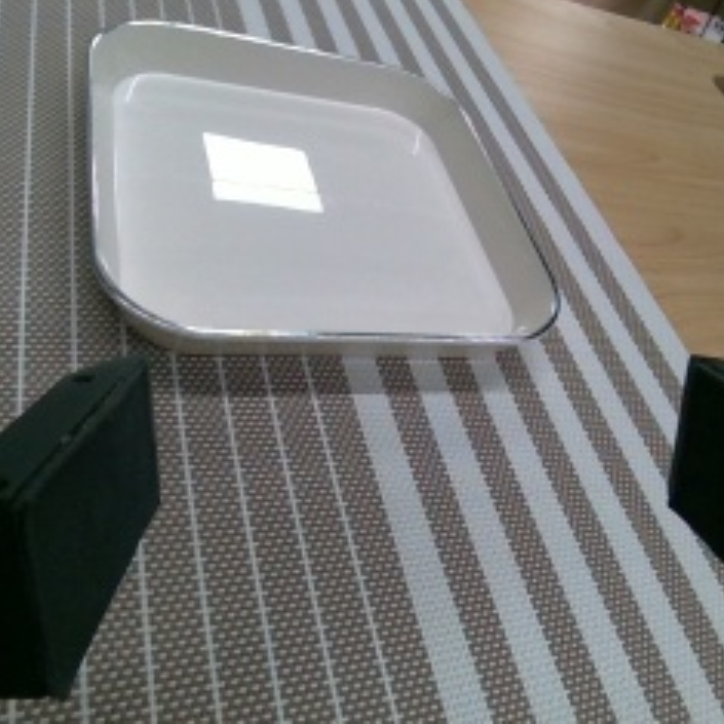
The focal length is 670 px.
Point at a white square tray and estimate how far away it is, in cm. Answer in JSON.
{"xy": [309, 229], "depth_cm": 23.3}
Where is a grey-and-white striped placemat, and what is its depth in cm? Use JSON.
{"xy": [417, 562], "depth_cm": 17.1}
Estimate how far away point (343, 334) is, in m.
0.189
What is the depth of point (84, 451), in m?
0.075
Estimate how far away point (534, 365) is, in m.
0.231
